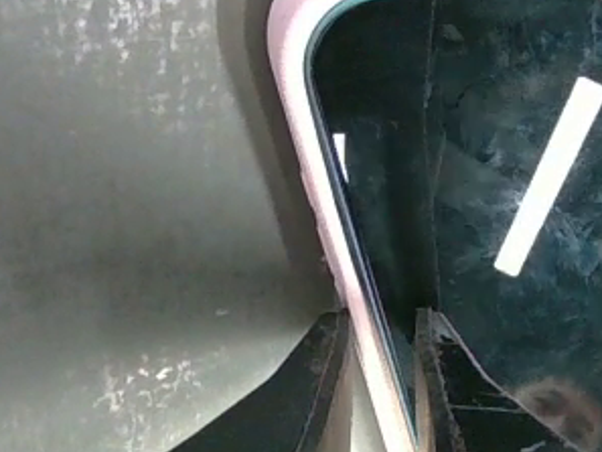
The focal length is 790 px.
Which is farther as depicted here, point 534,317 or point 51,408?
point 534,317

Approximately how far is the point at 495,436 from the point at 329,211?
0.050m

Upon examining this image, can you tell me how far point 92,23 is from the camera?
9.8 cm

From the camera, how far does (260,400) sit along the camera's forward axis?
0.100 m

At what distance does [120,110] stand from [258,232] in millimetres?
34

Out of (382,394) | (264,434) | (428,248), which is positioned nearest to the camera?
(264,434)

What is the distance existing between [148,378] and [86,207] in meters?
0.035

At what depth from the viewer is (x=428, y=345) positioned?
0.121m

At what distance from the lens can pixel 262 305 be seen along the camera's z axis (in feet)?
0.456

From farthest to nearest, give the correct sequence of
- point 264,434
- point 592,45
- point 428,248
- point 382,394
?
point 382,394, point 428,248, point 592,45, point 264,434

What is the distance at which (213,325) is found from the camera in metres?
0.134

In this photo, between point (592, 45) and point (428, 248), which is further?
point (428, 248)

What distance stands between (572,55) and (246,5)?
0.048m

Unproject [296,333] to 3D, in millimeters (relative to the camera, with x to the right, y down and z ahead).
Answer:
(0, 20, 149)

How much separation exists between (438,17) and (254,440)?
6.0 cm

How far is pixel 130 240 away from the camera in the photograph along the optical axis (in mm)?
116

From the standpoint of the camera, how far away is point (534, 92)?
0.383 ft

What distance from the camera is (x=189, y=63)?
0.108m

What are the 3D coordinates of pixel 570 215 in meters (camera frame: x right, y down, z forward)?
(0.047, -0.002, 0.133)

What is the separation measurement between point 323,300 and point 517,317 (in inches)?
1.45

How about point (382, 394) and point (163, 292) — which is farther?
point (382, 394)

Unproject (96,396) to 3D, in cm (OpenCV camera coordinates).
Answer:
(-3.2, 2.7, 12.7)

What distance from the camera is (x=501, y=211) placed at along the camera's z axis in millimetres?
131
